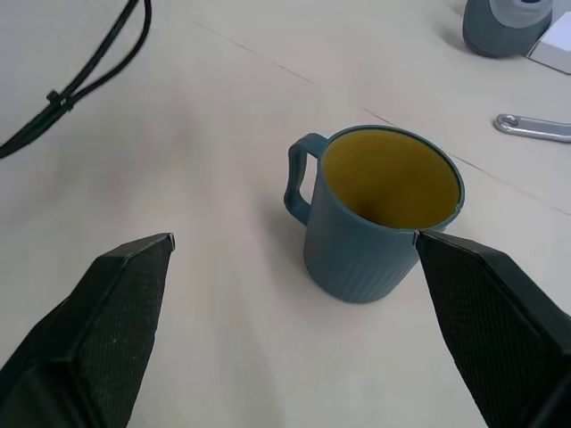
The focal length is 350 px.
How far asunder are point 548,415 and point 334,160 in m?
0.166

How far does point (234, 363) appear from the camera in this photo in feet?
0.674

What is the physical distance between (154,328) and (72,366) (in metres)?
0.034

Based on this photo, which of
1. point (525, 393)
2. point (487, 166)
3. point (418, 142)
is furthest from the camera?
point (487, 166)

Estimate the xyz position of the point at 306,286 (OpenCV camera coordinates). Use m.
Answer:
(0.018, 0.050, 0.239)

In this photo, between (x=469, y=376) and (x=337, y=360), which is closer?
(x=469, y=376)

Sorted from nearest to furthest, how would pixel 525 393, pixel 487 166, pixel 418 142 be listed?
pixel 525 393 < pixel 418 142 < pixel 487 166

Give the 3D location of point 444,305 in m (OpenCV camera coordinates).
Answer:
(0.041, 0.023, 0.087)

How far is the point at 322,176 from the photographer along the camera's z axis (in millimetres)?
186

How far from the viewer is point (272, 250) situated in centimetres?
25.5

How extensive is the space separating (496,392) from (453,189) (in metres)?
0.141

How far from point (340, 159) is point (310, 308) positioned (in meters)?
0.098

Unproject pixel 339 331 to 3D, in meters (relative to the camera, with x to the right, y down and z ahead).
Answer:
(0.038, 0.075, 0.222)

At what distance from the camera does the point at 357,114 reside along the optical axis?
0.362 metres

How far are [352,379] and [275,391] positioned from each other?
1.83 inches

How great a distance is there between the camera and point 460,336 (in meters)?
0.079

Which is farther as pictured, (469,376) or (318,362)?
(318,362)

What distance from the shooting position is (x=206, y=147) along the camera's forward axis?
12.28 inches

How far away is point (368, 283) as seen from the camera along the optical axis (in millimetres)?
210

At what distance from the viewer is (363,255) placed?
18.8 centimetres

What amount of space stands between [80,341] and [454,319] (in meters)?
0.077

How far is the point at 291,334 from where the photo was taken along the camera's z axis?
219 mm

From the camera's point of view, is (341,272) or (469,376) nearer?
(469,376)
